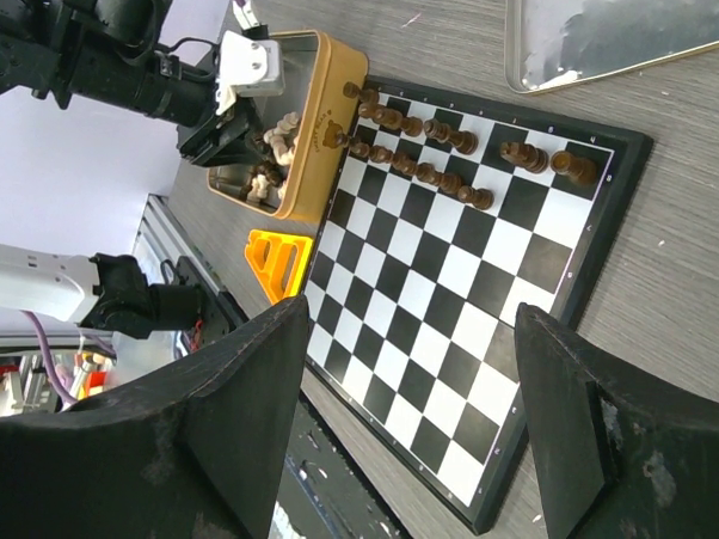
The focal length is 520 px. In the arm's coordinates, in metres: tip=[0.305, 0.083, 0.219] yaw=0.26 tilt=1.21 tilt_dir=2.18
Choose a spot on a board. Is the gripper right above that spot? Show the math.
Board: pixel (428, 264)
Spot straight below the gripper: (653, 334)
Gap right in the picture ≈ -0.161 m
Gap up in the picture ≈ 0.058 m
Picture right, in the arm's axes = (cos(yaw), sin(yaw)) = (cos(0.26), sin(0.26)) = (0.966, 0.257)
Picture up, in the arm's axes = (-sin(yaw), cos(yaw)) = (-0.257, 0.966)
Move = gap right · picture right + gap up · picture up = -0.161 · (0.966, 0.257) + 0.058 · (-0.257, 0.966) = (-0.170, 0.015) m
Target = tip + move = (0.305, 0.083) + (-0.170, 0.015) = (0.135, 0.098) m
Distance to move = √((-0.170)² + 0.015²) = 0.171 m
Lined up (within 0.02 m)? 0.171 ≥ 0.02, so no
